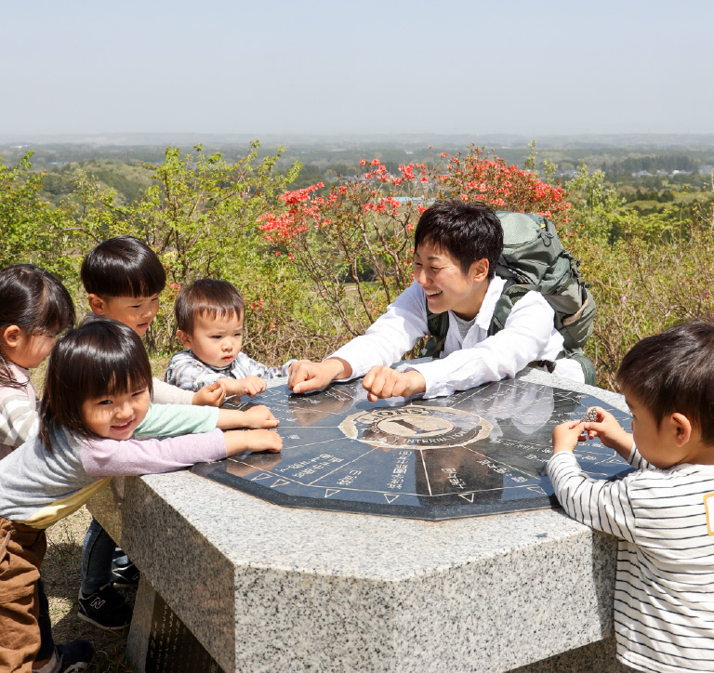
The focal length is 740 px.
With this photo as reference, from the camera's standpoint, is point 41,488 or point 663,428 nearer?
point 663,428

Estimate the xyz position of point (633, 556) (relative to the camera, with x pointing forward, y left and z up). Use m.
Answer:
(2.00, -0.75, -0.60)

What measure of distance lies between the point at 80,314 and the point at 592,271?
21.8 ft

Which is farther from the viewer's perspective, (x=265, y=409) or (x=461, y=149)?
(x=461, y=149)

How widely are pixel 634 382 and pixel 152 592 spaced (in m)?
1.88

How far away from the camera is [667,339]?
193 centimetres

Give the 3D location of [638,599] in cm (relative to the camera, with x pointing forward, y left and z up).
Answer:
(197, -75, -70)

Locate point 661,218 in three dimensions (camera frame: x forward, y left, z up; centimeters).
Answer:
(1723, -712, 275)

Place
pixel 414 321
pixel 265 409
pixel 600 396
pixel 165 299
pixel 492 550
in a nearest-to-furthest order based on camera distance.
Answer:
pixel 492 550 → pixel 265 409 → pixel 600 396 → pixel 414 321 → pixel 165 299

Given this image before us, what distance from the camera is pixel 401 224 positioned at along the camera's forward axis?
6941 mm

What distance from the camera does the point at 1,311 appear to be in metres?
2.64

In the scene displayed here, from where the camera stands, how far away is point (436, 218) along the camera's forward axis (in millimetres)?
3424

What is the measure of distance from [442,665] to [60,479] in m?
1.27

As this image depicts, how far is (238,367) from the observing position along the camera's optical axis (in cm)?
348

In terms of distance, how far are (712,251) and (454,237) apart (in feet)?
14.6

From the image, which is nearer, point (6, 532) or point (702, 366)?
point (702, 366)

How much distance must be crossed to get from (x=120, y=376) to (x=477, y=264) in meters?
1.83

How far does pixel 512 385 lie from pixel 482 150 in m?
5.14

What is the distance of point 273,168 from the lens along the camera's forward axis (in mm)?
11227

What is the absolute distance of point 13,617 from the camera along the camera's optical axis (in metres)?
2.31

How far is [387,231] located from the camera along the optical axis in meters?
7.06

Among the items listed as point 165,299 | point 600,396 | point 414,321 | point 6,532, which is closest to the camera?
point 6,532

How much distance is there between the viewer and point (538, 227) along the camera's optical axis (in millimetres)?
3791
